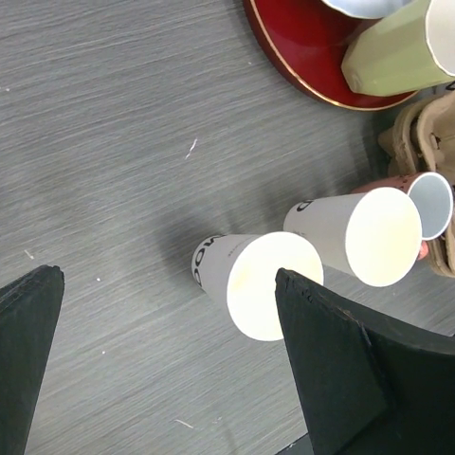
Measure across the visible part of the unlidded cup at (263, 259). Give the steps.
Physical span: about 7.4 cm
Edge pixels: (227, 310), (283, 232)
Span in pixels = sqrt((283 - 227)^2 + (310 - 232)^2) = 96 px
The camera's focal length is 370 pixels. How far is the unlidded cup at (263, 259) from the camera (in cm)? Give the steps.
Depth = focal length * physical span / span in pixels = 370 * 7.4 / 96 = 28.5 cm
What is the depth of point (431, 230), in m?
0.38
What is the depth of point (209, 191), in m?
0.39
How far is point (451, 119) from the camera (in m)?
0.43
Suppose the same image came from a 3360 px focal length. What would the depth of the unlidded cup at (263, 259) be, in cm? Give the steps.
Depth = focal length * physical span / span in pixels = 3360 * 7.4 / 96 = 259.0 cm
